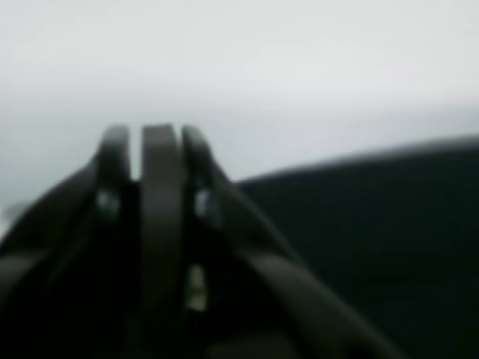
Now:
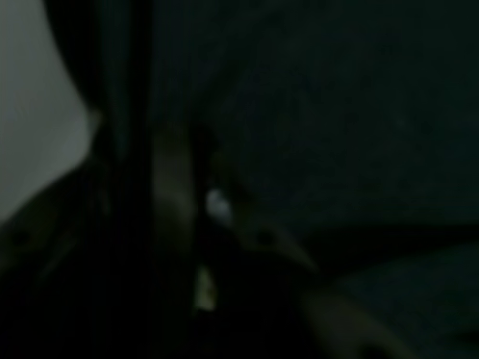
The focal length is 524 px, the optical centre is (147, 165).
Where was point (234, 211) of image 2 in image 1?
on the gripper
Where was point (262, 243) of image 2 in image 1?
on the gripper
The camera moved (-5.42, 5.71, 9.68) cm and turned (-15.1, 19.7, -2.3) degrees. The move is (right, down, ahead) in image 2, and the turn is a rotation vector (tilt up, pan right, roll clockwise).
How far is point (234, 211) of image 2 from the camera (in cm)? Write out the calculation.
Match in image 1: it moves with the camera, so can't triangulate
Depth ≈ 9.1 cm
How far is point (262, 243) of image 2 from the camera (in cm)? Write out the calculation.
Match in image 1: it moves with the camera, so can't triangulate
Depth ≈ 8.3 cm
